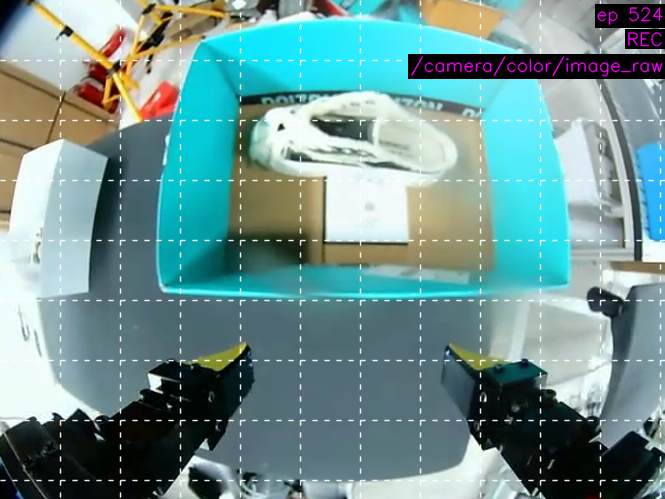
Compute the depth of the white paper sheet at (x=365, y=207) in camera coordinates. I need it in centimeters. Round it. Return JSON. {"estimate_cm": 35}
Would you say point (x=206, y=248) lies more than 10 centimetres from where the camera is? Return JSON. {"estimate": true}
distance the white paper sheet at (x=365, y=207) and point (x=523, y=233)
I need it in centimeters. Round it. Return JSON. {"estimate_cm": 21}
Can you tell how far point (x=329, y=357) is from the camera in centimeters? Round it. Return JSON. {"estimate_cm": 35}
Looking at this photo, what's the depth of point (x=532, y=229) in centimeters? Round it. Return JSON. {"estimate_cm": 24}
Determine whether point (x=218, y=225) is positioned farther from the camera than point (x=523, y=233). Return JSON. {"estimate": true}
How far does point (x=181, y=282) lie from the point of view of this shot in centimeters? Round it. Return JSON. {"estimate_cm": 23}
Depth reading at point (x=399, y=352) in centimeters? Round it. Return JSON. {"estimate_cm": 34}
